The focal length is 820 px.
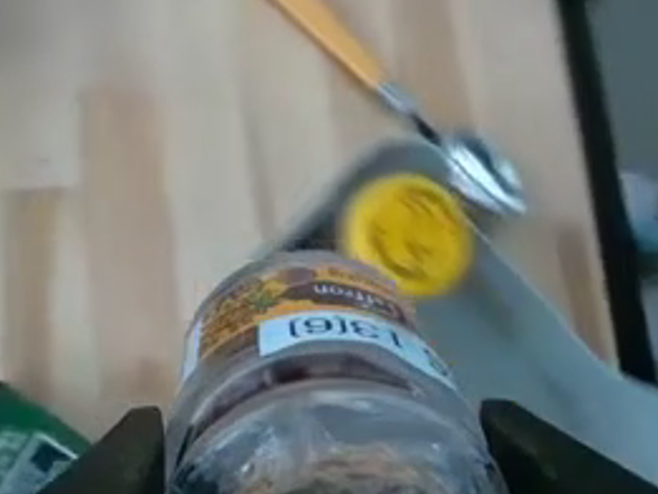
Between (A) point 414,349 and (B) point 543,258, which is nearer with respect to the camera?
(A) point 414,349

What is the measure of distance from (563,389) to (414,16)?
21.7 cm

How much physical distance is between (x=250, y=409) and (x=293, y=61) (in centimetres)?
37.8

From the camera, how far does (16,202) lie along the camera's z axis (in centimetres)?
39.7

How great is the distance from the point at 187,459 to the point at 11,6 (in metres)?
0.392

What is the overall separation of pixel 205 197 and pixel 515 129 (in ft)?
0.581

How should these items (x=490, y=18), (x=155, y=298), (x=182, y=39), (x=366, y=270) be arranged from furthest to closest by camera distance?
(x=490, y=18) → (x=182, y=39) → (x=155, y=298) → (x=366, y=270)

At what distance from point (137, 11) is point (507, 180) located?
214mm

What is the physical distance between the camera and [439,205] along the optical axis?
1.068 ft

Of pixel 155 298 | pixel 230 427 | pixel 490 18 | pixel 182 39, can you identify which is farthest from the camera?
pixel 490 18

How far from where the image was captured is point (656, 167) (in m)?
1.467

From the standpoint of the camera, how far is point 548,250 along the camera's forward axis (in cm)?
45.8

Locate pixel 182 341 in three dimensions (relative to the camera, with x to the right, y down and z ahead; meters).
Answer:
(-0.074, 0.047, 0.402)

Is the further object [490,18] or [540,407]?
[490,18]

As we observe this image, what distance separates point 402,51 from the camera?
0.463 metres

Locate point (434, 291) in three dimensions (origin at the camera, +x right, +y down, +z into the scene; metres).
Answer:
(0.039, 0.017, 0.317)

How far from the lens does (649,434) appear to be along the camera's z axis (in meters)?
0.382

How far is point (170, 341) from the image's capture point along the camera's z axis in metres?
0.400

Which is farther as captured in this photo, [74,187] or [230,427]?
[74,187]

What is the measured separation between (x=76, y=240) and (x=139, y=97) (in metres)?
0.083

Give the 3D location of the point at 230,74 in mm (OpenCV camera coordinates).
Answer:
(-54, -91, 437)

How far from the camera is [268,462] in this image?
81 mm

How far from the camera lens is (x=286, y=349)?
97mm
